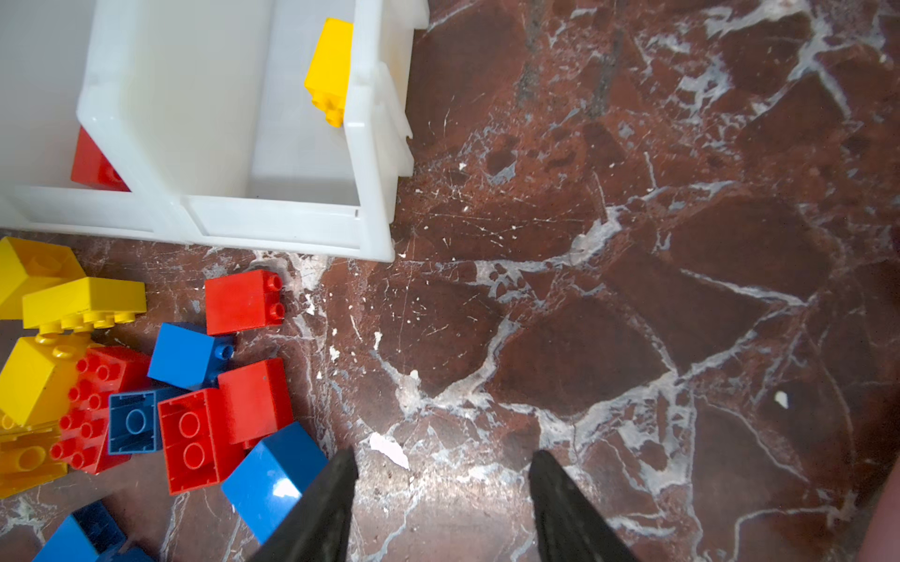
Best lateral move for the gripper to clear the yellow brick @ column 326, row 83: right.
For it to be horizontally centred in the picture, the red lego @ column 245, row 305 would have to travel to the right.
Relative to the gripper, the blue lego @ column 264, row 488 is on the left.
